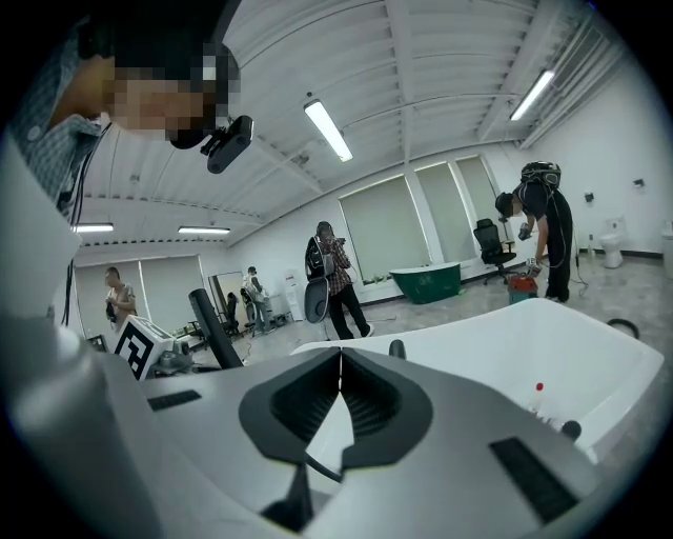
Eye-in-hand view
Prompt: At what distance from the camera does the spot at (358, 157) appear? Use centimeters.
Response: 289.7 cm

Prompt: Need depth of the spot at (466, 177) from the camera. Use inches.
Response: 106.3 in

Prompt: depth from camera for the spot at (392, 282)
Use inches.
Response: 139.3 in

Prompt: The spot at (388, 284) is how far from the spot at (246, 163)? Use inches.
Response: 146.9 in

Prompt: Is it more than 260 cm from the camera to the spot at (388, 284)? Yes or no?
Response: Yes

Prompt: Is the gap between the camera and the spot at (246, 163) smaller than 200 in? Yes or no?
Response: Yes

